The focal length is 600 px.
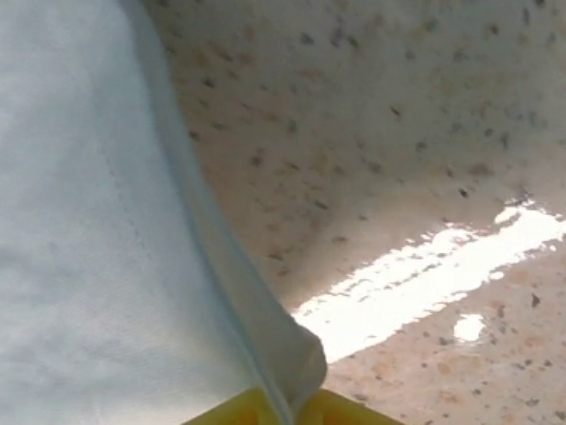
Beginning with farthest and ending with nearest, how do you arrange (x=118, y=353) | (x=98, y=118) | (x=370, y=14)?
(x=118, y=353) > (x=98, y=118) > (x=370, y=14)

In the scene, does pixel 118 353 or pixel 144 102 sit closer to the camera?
pixel 144 102

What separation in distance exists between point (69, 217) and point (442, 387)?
0.304 ft

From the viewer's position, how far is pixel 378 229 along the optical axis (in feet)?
0.403

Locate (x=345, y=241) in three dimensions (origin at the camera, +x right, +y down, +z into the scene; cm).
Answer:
(1.3, 0.6, 12.6)

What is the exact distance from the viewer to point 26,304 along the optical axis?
5.98 inches

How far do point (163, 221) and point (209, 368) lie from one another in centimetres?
3.8

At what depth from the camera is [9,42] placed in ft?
0.406

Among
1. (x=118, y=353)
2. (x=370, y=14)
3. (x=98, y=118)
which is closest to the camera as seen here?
(x=370, y=14)

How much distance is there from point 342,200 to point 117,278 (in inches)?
2.24

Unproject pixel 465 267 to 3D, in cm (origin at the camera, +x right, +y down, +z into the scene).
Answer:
(3.7, 1.1, 12.1)

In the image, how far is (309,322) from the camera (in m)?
0.138

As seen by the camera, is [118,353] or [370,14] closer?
[370,14]

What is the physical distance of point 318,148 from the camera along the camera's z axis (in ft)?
0.390

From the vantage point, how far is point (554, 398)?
129mm

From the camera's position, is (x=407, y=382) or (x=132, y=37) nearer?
(x=132, y=37)

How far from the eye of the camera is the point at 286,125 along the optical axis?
119 mm

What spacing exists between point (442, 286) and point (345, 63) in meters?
0.050

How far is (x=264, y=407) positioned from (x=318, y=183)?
2.03 inches

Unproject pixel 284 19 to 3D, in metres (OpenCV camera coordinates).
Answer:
(0.000, -0.036, 0.110)

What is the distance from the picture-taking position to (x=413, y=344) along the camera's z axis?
0.132 meters

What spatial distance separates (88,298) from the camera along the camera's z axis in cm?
14.5
